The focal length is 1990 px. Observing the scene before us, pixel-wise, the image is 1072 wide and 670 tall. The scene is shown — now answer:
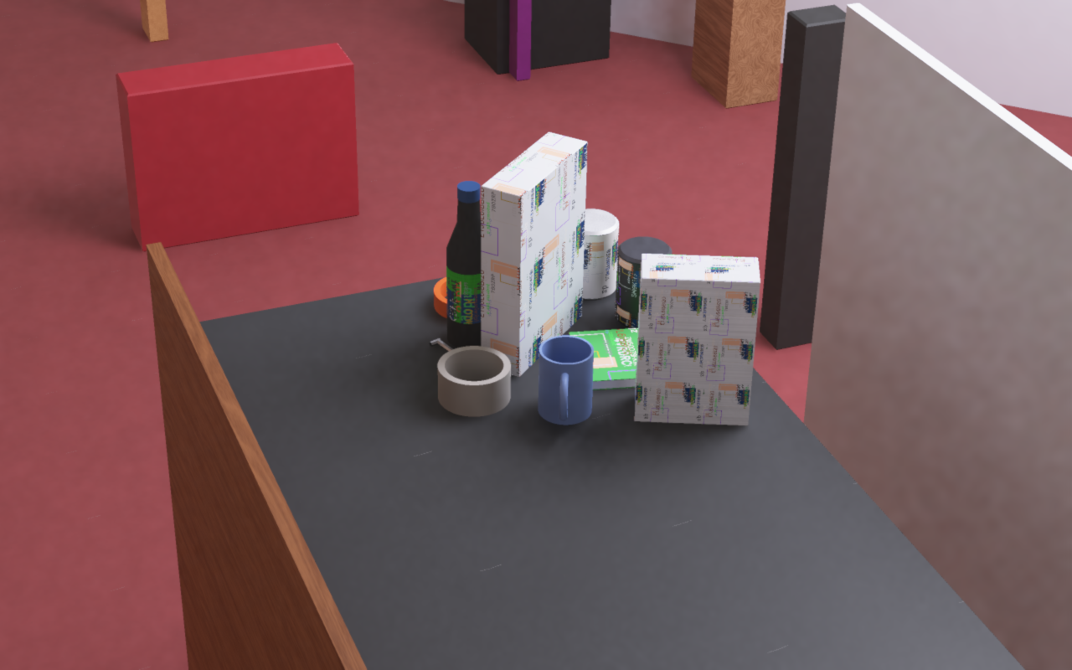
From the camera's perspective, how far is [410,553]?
2294mm

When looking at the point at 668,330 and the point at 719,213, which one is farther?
the point at 719,213

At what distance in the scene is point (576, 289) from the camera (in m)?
2.71

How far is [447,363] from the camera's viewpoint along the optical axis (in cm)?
256.7

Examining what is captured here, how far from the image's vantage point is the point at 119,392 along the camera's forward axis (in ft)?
13.03

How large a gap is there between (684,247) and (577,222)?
1884 mm

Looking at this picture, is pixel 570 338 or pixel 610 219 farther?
pixel 610 219

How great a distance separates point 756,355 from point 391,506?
1872 mm

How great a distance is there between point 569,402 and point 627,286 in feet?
0.83

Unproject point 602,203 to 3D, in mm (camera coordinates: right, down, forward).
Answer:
(157, -311, 4692)

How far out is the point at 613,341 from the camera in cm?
266.8

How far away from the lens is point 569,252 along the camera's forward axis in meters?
2.65

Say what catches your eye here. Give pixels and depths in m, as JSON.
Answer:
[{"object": "bottle", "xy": [465, 270], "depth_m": 2.610}]

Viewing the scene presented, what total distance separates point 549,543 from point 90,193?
2674 millimetres

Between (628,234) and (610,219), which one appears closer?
(610,219)

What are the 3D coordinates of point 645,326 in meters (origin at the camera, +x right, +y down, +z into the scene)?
(0.135, -0.011, 2.456)

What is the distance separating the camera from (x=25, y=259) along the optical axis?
174.09 inches

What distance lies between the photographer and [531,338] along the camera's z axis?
2618 millimetres
